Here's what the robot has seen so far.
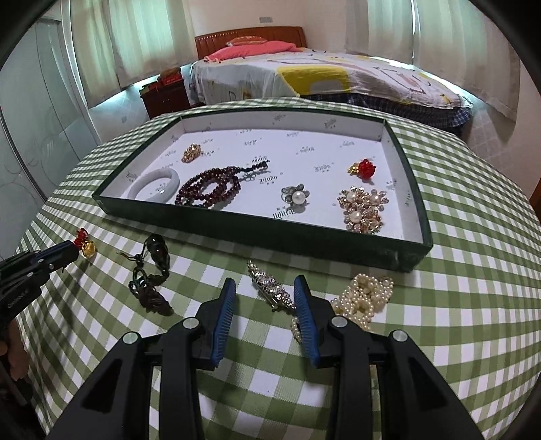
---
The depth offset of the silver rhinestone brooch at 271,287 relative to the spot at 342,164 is -0.080 m.
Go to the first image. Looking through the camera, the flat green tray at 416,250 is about 0.101 m away.
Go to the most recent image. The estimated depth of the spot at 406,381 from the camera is 0.042 m.
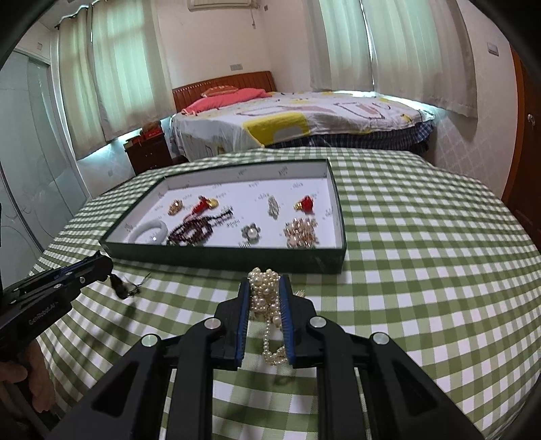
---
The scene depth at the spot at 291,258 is 0.179 m.
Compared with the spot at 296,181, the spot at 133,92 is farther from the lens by 1.266 m.
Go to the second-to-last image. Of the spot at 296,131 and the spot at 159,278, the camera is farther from the spot at 296,131.
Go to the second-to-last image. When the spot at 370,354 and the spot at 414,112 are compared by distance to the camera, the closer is the spot at 370,354.
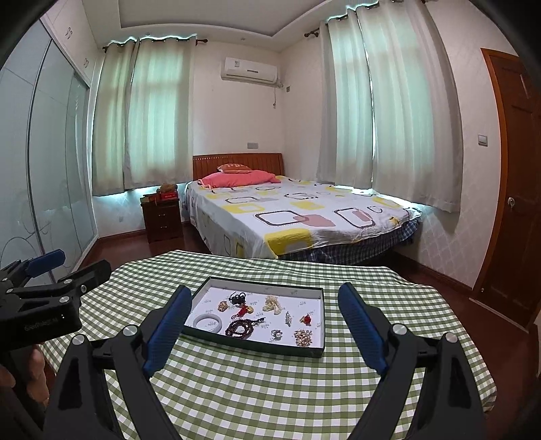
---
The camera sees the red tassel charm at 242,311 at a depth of 0.494 m.
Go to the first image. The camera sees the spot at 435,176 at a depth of 0.187 m.
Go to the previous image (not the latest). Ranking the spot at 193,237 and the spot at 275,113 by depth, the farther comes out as the spot at 275,113.
